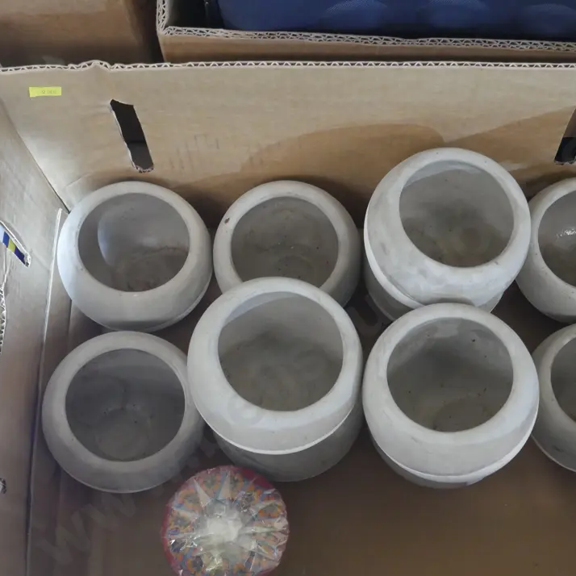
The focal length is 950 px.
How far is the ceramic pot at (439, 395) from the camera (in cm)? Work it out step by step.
Edge pixels: (450, 303), (450, 487)
Actual size ~ 13.4 cm
Apparent size = 487 - 303 = 184 px
Distance = focal length * actual size / apparent size = 950 * 13.4 / 184 = 69.2 cm
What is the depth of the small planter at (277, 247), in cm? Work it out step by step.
Edge pixels: (213, 243), (360, 243)
Actual size ~ 11.9 cm
Apparent size = 360 - 213 = 147 px
Distance = focal length * actual size / apparent size = 950 * 11.9 / 147 = 76.9 cm
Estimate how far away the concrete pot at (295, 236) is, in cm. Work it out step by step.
Edge pixels: (212, 246), (360, 246)
Actual size ~ 12.0 cm
Apparent size = 360 - 212 = 148 px
Distance = focal length * actual size / apparent size = 950 * 12.0 / 148 = 77.0 cm
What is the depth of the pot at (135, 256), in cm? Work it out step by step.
Edge pixels: (56, 256), (212, 256)
Actual size ~ 12.5 cm
Apparent size = 212 - 56 = 156 px
Distance = focal length * actual size / apparent size = 950 * 12.5 / 156 = 76.1 cm
